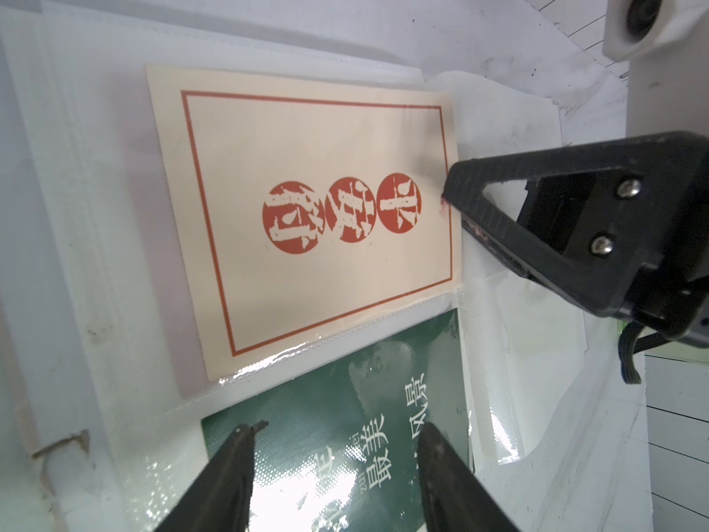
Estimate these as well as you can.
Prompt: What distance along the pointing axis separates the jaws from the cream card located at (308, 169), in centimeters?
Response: 7.2 centimeters.

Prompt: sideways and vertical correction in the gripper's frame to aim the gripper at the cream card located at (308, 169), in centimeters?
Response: 0.7 centimeters to the left; 6.5 centimeters up.

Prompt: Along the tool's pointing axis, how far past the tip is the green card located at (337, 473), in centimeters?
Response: 2.1 centimeters.

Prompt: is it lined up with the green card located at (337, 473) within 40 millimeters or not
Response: No.

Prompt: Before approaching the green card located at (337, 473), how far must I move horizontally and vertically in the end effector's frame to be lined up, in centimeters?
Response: 0.5 centimeters to the right; 5.5 centimeters down.

